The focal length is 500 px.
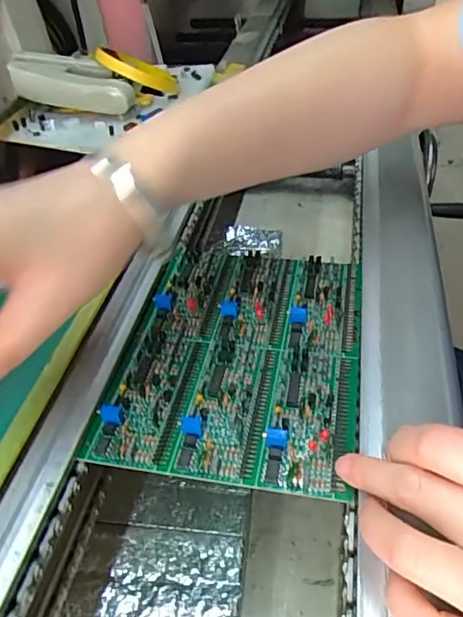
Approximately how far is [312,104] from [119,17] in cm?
55.0

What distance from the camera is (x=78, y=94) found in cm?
46.3

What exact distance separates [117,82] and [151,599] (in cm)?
41.5

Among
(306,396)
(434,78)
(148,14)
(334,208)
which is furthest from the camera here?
(148,14)

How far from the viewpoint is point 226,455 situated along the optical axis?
23.1 cm

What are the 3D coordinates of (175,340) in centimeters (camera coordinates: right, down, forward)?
(-3.2, 1.9, 28.5)

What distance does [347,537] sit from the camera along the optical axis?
202 millimetres

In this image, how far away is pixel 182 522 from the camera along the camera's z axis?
305 mm

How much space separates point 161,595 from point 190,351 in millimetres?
137

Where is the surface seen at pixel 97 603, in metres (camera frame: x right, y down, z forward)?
(-0.075, 0.164, 0.274)

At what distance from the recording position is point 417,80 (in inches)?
11.15

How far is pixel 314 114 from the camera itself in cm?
27.1

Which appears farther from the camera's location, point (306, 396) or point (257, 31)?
point (257, 31)

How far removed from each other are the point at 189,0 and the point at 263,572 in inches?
50.66

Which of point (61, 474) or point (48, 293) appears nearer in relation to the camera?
point (48, 293)

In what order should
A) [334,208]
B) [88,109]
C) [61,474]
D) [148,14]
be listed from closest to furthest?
[61,474] < [88,109] < [334,208] < [148,14]

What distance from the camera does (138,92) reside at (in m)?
0.489

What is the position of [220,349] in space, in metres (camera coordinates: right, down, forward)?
(-0.006, 0.023, 0.279)

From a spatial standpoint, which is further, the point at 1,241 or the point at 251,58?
the point at 251,58

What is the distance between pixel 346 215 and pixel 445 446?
453 millimetres

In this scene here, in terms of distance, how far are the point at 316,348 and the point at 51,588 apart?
172 millimetres

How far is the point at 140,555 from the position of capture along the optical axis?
0.292 m

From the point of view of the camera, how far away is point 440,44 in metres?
0.276
